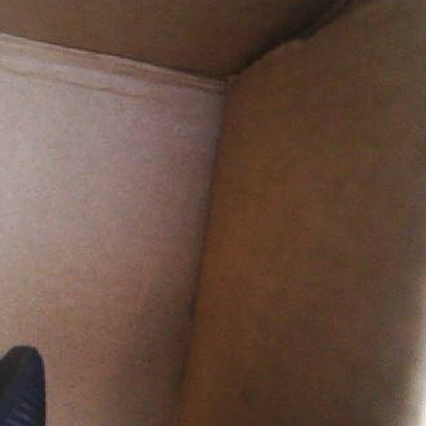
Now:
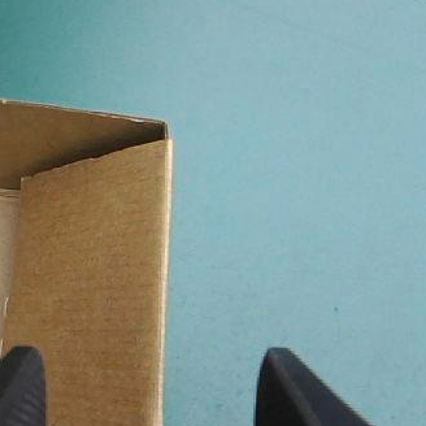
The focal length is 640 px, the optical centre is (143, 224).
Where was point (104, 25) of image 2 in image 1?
out of view
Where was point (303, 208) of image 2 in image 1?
out of view
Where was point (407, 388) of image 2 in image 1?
out of view
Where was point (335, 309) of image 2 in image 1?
out of view
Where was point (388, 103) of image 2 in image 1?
out of view
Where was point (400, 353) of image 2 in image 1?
out of view
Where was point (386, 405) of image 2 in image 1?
out of view
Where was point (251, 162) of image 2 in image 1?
out of view
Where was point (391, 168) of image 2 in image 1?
out of view
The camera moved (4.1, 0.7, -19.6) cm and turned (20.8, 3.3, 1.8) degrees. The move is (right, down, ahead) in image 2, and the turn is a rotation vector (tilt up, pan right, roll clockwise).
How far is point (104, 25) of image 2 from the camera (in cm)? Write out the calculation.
Same point in image 1: out of view, so can't triangulate
Depth by eye: about 38.4 cm
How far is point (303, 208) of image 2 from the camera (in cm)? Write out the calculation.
Same point in image 1: out of view, so can't triangulate
Depth by eye: about 36.8 cm
